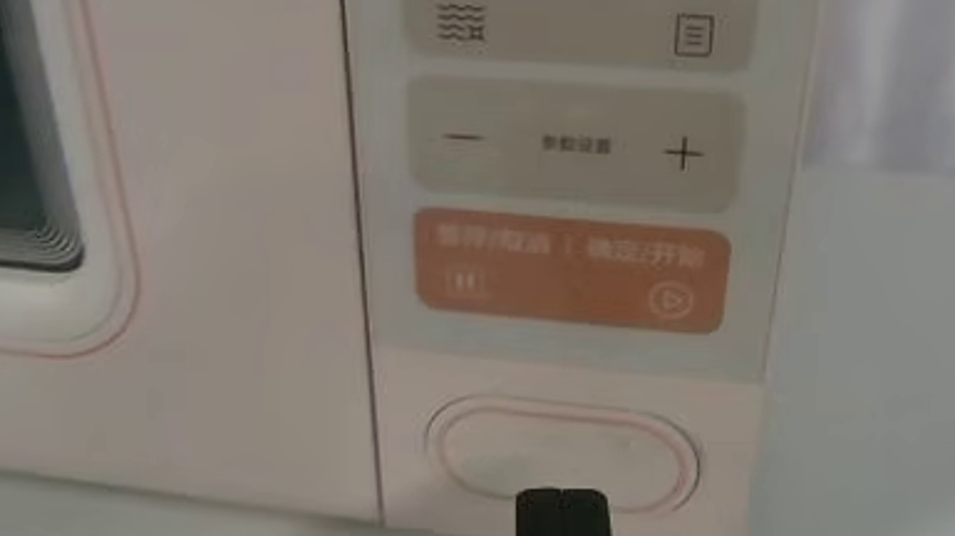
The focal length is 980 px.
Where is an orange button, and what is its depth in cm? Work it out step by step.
Location: (581, 274)
Edge pixels: (414, 256), (725, 284)
Span in the image = √((725 - 414)² + (284 - 256)²) = 312 px
Real span ≈ 5.8 cm
Distance from the camera = focal length · real span / span in the image = 980 · 5.8 / 312 = 18.2 cm
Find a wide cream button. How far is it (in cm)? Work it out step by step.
Location: (564, 455)
Edge pixels: (429, 438), (697, 471)
Span in the image = √((697 - 429)² + (471 - 438)²) = 270 px
Real span ≈ 5.6 cm
Distance from the camera = focal length · real span / span in the image = 980 · 5.6 / 270 = 20.3 cm
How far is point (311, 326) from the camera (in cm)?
19.9
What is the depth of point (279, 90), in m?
0.175
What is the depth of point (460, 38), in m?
0.164
